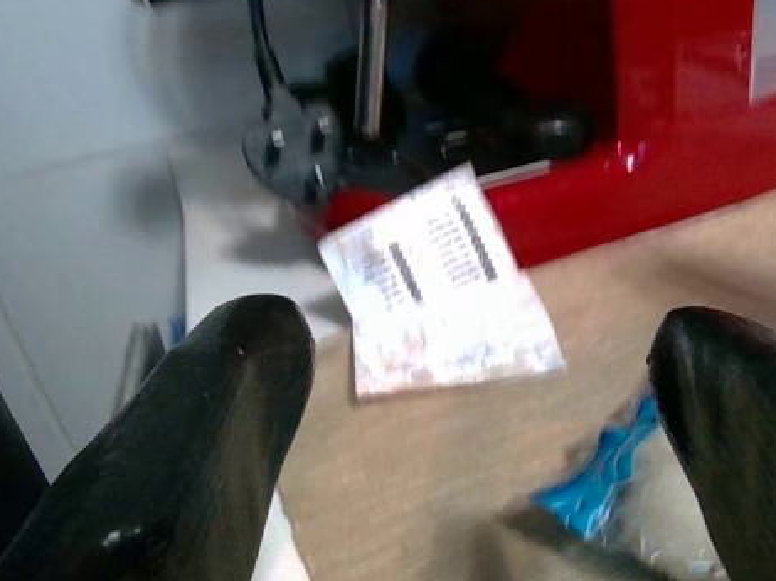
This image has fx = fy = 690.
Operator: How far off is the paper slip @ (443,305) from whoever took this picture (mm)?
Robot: 278
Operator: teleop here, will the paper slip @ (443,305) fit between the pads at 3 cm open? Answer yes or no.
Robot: No
